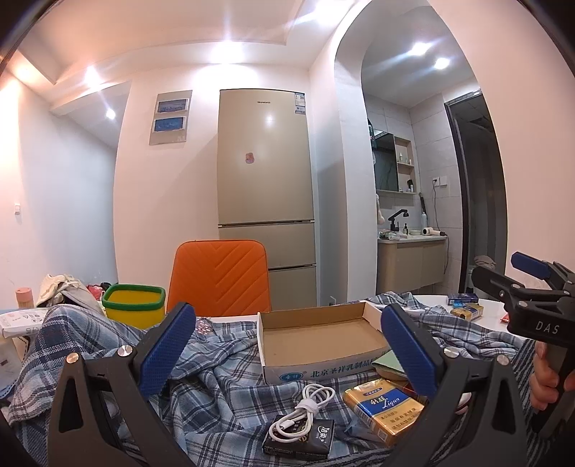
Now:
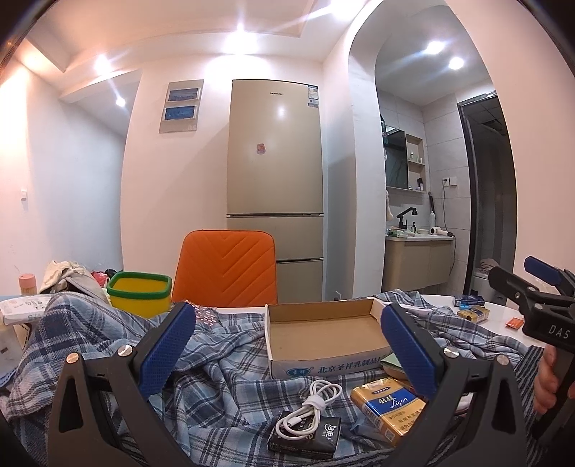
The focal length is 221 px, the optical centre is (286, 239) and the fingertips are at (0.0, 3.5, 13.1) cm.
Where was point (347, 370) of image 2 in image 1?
[340, 374]
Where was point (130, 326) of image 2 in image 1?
[126, 336]
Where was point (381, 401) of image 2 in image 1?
[373, 402]
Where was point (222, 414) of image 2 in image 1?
[218, 420]
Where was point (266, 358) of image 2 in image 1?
[259, 364]
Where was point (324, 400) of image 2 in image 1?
[317, 403]
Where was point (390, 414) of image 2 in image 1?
[382, 414]
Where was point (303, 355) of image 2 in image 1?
[296, 360]
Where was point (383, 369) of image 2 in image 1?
[376, 371]
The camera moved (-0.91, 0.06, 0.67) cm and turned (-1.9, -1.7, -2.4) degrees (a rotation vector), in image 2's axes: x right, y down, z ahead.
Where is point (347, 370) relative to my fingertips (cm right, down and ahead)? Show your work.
Same point in image 1: (340, 374)
Lens distortion: too large to triangulate
Depth ≈ 26.2 cm
Right of the camera ≈ 8.5 cm
Down from the camera ≈ 18.4 cm
From the fingertips = (right, down, depth) − fingertips = (8.5, 18.4, 26.2) − (0.0, 3.5, 13.1) = (8.5, 14.9, 13.1) cm
Between the fingers? no
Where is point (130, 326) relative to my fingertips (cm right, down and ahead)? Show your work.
Same point in image 1: (126, 336)
Lens distortion: too large to triangulate
Depth ≈ 19.1 cm
Right of the camera ≈ -17.7 cm
Down from the camera ≈ 9.8 cm
From the fingertips = (right, down, depth) − fingertips = (-17.7, 9.8, 19.1) − (0.0, 3.5, 13.1) = (-17.7, 6.3, 6.0) cm
Between the fingers? no
